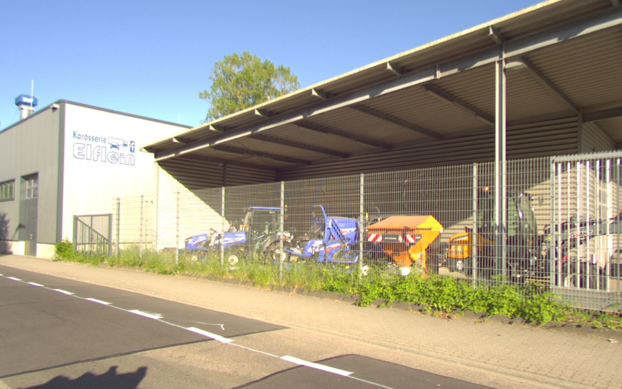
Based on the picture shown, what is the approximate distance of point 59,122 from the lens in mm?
20906

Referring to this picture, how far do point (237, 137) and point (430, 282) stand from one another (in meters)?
9.71

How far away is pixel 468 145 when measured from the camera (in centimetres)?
1735

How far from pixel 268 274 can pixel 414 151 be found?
34.4ft

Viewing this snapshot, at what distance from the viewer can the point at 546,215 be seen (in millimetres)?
7087

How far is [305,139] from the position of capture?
18484 millimetres

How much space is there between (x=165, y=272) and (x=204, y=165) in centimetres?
867

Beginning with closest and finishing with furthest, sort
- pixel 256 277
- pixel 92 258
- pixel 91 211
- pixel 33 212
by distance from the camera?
1. pixel 256 277
2. pixel 92 258
3. pixel 91 211
4. pixel 33 212

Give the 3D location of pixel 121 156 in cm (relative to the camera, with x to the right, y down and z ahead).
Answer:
(-974, -189, 2303)

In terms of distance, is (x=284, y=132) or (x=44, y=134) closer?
(x=284, y=132)

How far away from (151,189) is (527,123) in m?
18.5

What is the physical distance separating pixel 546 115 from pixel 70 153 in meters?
20.5

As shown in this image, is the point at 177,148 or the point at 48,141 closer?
the point at 177,148

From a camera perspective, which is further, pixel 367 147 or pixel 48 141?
pixel 48 141

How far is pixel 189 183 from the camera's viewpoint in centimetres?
2091

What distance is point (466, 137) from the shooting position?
57.3ft

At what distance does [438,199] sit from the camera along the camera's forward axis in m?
18.0

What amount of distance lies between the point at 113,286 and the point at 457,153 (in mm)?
13254

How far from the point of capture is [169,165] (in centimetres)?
2017

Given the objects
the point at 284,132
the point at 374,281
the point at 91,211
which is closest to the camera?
the point at 374,281

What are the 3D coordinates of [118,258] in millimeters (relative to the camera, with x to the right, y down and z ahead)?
(-7289, 2370, 16826)

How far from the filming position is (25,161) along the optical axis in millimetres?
24430

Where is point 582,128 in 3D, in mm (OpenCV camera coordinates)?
(9098, -2134, 14788)
